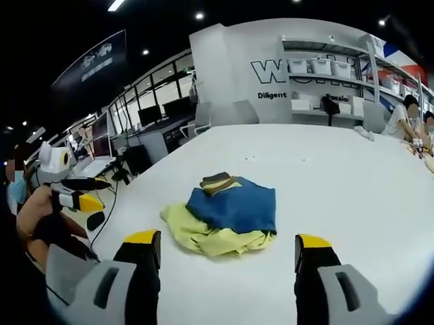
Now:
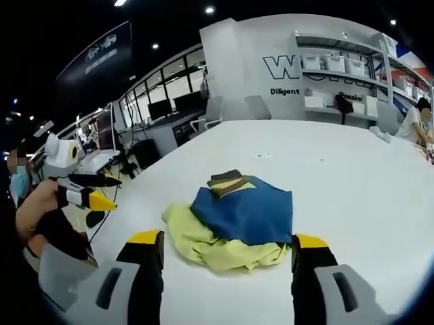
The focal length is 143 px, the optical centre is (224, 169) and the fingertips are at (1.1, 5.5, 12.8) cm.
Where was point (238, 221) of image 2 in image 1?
[228, 213]
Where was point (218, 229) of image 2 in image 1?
[211, 221]
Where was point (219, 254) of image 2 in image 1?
[213, 241]
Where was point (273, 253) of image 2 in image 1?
[259, 239]
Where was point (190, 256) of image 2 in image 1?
[189, 245]
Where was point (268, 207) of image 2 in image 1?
[253, 202]
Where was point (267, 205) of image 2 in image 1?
[253, 200]
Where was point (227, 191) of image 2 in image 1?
[217, 190]
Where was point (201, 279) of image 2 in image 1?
[197, 265]
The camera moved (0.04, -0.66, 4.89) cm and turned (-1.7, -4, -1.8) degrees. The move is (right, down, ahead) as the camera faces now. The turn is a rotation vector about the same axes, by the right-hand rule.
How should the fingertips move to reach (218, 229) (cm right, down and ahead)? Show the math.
Same point in image 1: (211, 221)
Lens distortion: too large to triangulate
Estimated depth ≈ 22.5 cm
Right of the camera ≈ -1.2 cm
Down from the camera ≈ 10.0 cm
From the fingertips = (right, down, depth) - fingertips = (-1.2, 10.0, 22.5) - (1.1, 5.5, 12.8) = (-2.3, 4.5, 9.7) cm
Between the fingers? no
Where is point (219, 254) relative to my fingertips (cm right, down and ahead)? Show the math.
Same point in image 1: (213, 241)
Lens distortion: too large to triangulate
Estimated depth ≈ 18.8 cm
Right of the camera ≈ -0.8 cm
Down from the camera ≈ 12.7 cm
From the fingertips = (right, down, depth) - fingertips = (-0.8, 12.7, 18.8) - (1.1, 5.5, 12.8) = (-1.9, 7.2, 6.0) cm
Between the fingers? no
